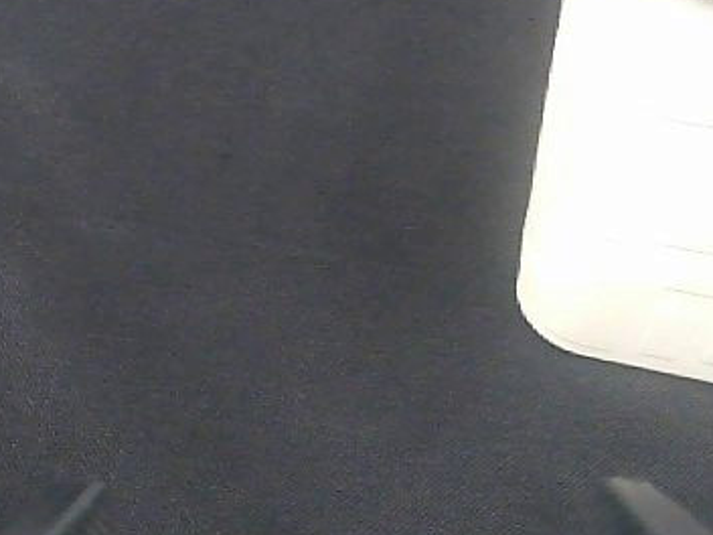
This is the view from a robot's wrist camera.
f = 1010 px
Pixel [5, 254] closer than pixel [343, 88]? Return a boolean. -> True
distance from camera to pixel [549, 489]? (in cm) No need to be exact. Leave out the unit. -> 39
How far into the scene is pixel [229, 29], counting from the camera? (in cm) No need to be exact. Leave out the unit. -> 57
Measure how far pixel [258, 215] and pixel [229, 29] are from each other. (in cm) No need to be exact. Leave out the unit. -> 14
